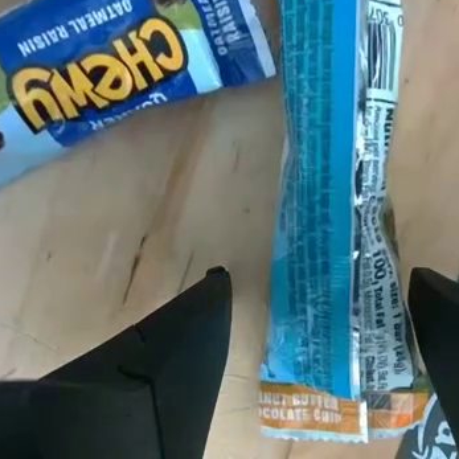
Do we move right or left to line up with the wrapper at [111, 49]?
Left.

